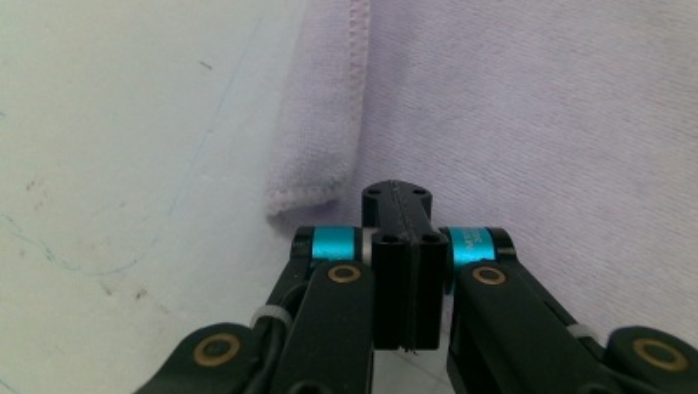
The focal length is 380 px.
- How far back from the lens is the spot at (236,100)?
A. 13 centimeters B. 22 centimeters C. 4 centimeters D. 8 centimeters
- A
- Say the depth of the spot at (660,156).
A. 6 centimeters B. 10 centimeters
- B
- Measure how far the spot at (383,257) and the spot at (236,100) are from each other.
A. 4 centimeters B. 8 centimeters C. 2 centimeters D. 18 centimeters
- B
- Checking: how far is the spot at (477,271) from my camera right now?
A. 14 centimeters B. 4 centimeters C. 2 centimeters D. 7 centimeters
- D
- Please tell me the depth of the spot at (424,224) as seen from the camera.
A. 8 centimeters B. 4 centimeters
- A
